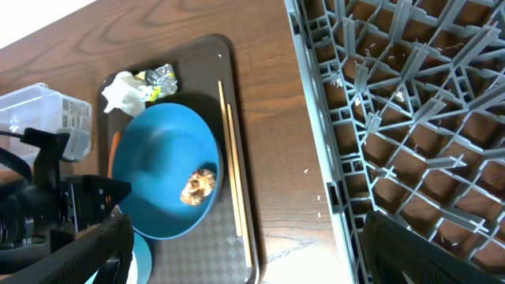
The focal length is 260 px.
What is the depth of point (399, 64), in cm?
31.4
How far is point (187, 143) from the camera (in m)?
0.421
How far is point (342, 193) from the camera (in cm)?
30.5
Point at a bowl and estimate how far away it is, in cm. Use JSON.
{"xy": [167, 146], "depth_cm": 43.6}
